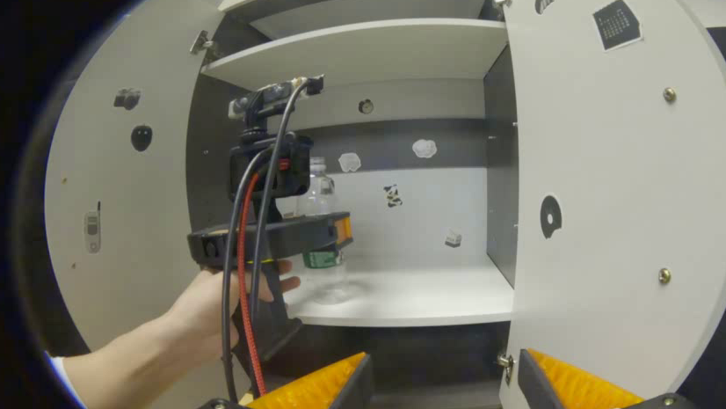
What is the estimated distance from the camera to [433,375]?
427 mm

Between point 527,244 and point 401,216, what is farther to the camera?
point 401,216

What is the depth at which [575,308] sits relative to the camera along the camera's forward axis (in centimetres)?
15.5

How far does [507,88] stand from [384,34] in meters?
0.226

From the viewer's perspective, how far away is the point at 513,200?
0.384 meters

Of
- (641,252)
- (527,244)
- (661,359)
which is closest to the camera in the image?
(661,359)

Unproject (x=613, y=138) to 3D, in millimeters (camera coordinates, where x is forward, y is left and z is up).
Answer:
(117, -145, 54)

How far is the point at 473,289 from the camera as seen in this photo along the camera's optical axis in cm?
38.3

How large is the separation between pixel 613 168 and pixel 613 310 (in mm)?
103

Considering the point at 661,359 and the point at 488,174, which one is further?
the point at 488,174

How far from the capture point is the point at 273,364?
1.657ft

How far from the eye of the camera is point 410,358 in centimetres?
48.9

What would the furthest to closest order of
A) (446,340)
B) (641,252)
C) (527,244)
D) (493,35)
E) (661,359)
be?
(446,340) → (493,35) → (527,244) → (641,252) → (661,359)

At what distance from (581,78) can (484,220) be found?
18.49 inches

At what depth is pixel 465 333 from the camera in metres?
0.537

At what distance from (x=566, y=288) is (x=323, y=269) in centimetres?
32.3

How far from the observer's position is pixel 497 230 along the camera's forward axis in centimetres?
47.5

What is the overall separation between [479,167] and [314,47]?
17.32 inches

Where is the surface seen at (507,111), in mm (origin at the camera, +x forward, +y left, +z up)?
(392, -220, 181)

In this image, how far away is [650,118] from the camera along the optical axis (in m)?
0.079

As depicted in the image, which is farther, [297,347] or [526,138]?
[297,347]

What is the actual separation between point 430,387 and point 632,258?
45.4 cm

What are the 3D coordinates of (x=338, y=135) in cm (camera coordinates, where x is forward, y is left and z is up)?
(63.3, 6.2, 17.8)
